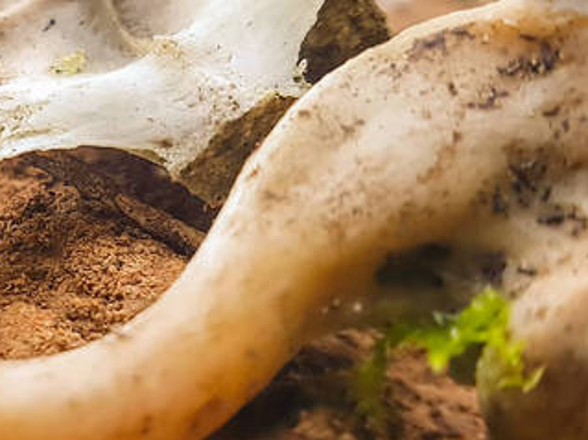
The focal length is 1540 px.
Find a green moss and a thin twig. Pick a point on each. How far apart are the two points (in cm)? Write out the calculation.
Green moss: at (446, 350), depth ≈ 12.6 cm
Thin twig: at (122, 203), depth ≈ 15.5 cm
Gap across the image ≈ 2.8 cm
Depth gap = 15.5 - 12.6 = 2.9 cm
Total distance = √(gap across the image² + depth gap²) = √(2.8² + 2.9²) = 4.0 cm
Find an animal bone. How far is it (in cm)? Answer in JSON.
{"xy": [199, 341], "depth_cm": 12.6}
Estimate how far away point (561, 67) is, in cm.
13.1
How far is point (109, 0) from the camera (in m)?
0.164
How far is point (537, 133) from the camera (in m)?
0.129
